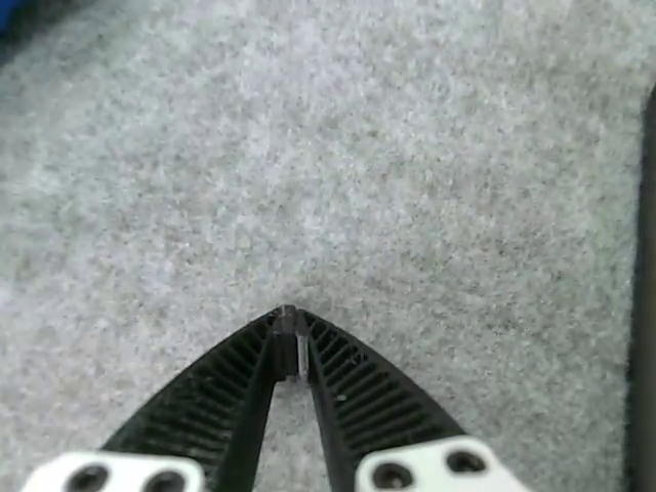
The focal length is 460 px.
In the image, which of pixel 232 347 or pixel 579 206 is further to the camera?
pixel 579 206

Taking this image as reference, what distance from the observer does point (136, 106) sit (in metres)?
0.12

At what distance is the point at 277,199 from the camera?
127mm

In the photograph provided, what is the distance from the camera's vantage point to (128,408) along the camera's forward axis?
12.6cm

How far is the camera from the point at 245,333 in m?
0.11

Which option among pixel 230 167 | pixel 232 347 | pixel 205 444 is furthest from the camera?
pixel 230 167

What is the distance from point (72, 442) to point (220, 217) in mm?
72

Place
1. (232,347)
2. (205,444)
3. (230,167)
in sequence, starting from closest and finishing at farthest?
1. (205,444)
2. (232,347)
3. (230,167)

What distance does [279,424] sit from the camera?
0.421ft

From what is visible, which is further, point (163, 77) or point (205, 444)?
point (163, 77)

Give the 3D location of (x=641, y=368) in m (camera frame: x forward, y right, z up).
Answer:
(0.131, 0.091, -0.036)

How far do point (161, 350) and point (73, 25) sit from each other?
3.49 inches

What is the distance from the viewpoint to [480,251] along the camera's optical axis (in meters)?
0.13

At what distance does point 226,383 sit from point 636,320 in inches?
4.56

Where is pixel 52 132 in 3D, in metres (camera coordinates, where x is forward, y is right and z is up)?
(0.123, -0.069, 0.029)

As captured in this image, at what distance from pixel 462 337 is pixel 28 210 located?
4.82 inches

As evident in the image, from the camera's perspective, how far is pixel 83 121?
0.12 m

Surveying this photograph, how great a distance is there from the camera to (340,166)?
127mm

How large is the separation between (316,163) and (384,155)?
1.9cm

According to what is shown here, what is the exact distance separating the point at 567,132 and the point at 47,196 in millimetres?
142

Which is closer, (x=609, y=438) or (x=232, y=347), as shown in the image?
(x=232, y=347)

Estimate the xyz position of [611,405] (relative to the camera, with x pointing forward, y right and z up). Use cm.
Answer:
(13.4, 8.5, -4.7)

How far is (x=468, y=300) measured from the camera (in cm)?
13.1
